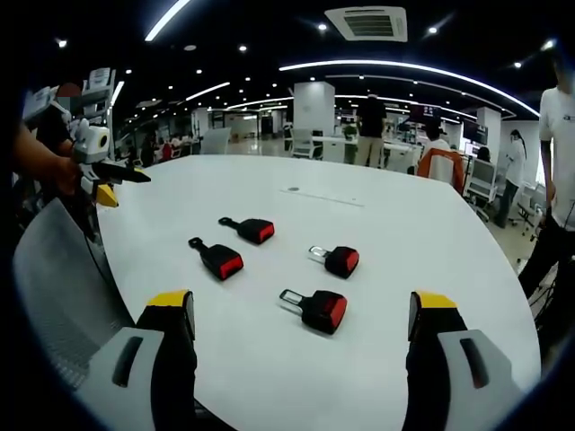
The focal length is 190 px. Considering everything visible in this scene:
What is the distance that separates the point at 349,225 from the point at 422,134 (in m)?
3.83

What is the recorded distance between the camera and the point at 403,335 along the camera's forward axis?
174mm

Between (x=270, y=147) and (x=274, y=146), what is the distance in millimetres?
108

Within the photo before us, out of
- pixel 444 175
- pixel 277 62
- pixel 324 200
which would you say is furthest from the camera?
pixel 277 62

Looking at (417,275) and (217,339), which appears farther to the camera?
(417,275)

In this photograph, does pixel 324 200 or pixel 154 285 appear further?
pixel 324 200

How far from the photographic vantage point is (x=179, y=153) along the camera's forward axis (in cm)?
438.4

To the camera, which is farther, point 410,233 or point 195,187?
point 195,187

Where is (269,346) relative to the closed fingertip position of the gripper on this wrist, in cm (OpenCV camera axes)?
(-3.3, 9.8, 5.3)

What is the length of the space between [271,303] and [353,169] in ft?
3.20

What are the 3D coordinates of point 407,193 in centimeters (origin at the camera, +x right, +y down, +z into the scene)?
(46.6, -6.8, 68.0)

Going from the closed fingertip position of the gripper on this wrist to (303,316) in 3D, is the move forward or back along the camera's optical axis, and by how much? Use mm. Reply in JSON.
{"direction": "forward", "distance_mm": 82}

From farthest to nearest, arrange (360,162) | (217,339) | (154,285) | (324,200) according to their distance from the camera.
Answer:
(360,162) > (324,200) > (154,285) > (217,339)

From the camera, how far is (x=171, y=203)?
58.2 cm

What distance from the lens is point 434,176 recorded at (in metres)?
2.04

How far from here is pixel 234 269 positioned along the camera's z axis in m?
0.29

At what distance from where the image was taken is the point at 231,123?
5.89 m

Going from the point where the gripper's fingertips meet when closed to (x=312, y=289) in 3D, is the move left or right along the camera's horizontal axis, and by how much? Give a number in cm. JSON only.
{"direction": "right", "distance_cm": 2.3}

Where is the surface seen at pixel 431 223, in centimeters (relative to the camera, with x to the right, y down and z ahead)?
(40.0, 3.8, 44.5)

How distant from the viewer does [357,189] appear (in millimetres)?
713

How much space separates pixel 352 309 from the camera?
0.747ft

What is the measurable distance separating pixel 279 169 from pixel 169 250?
77.6 cm

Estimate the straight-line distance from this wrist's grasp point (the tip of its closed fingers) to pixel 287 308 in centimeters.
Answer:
13.1

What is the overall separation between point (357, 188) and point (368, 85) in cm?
615.3

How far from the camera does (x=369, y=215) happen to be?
1.640ft

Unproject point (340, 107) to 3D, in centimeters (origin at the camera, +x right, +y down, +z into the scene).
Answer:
(155.2, -345.5, 559.3)

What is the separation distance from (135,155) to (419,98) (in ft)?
29.20
